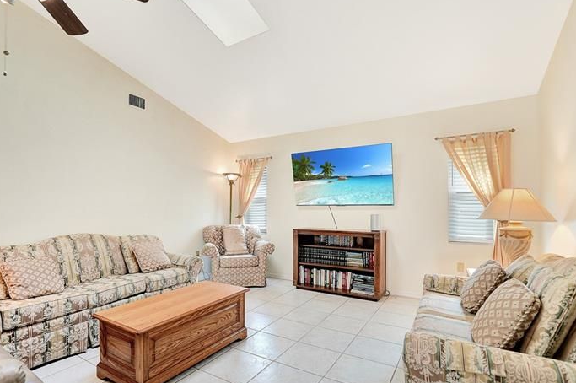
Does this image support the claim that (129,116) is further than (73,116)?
Yes

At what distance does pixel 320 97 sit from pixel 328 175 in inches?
46.5

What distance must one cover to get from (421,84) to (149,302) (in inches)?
144

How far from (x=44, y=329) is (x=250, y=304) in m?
2.13

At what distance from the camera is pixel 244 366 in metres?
2.15

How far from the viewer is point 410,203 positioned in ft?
13.7

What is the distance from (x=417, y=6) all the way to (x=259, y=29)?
1.42 meters

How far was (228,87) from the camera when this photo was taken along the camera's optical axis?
3.99m

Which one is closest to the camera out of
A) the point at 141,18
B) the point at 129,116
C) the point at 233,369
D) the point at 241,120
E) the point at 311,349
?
the point at 233,369

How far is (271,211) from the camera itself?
5159mm

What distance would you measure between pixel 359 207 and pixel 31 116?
4.18 metres

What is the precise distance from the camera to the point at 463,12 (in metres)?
2.71

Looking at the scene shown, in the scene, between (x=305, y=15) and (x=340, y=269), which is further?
(x=340, y=269)

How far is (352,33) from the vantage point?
9.81 ft

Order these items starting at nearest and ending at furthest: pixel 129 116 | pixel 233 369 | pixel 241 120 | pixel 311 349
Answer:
pixel 233 369 → pixel 311 349 → pixel 129 116 → pixel 241 120

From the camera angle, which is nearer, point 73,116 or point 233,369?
point 233,369

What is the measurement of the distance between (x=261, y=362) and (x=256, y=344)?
305 millimetres

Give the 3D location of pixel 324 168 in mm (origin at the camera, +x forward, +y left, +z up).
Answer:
(4682, -505, 333)

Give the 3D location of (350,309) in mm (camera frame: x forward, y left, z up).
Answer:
(3577, -716, -1451)

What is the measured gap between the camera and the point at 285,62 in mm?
3464

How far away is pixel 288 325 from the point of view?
2.98m

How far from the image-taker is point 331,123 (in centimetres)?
462

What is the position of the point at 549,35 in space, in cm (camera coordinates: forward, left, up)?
(290, -221, 133)
